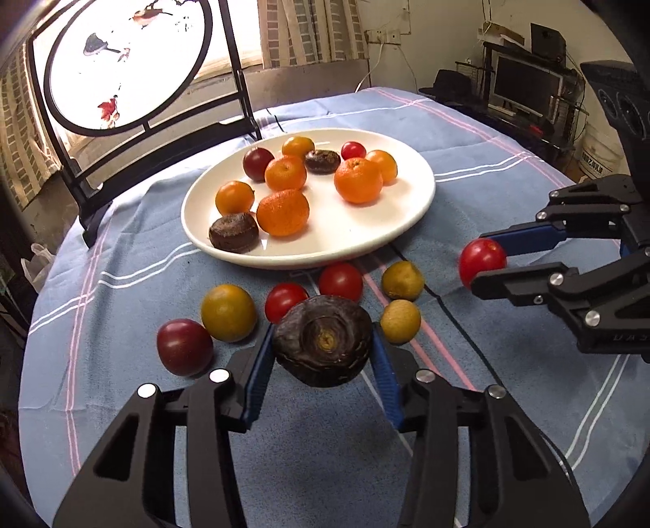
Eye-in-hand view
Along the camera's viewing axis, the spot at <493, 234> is 124mm out.
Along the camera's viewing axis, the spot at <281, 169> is 235mm out.
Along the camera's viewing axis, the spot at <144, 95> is 247mm out.
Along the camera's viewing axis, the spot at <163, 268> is 217mm out.
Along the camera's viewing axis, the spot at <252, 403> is 72mm out.
